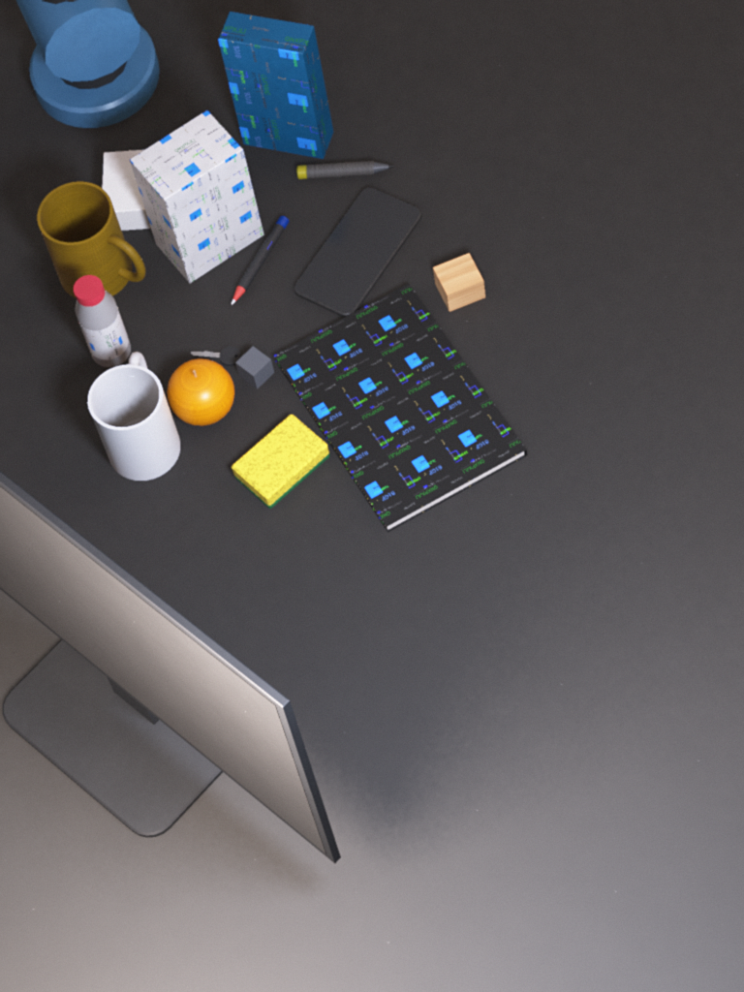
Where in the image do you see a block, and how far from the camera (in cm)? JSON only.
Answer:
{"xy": [255, 367], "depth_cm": 245.6}

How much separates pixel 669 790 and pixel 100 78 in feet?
3.36

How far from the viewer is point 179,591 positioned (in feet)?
7.78

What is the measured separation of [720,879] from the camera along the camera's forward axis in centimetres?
217.5

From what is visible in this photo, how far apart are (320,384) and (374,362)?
61 mm

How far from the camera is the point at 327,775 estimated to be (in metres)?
2.26

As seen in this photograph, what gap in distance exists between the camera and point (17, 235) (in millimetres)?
2599

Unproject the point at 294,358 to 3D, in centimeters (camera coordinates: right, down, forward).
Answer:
(-8.0, -14.3, 247.3)

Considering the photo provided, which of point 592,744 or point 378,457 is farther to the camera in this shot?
point 378,457

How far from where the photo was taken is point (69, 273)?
2.51 meters

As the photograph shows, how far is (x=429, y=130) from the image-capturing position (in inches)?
102.80

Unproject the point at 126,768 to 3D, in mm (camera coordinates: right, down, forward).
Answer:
(-236, 262, 2275)

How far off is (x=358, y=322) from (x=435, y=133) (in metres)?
0.26

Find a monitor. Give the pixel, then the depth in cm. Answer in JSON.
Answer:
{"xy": [141, 690], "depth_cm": 215.0}

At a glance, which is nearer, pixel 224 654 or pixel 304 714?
pixel 224 654

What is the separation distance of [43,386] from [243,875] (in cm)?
59.4

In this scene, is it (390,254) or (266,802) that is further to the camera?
(390,254)

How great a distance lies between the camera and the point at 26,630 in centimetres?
236.7

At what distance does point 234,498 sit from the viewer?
2.42 metres
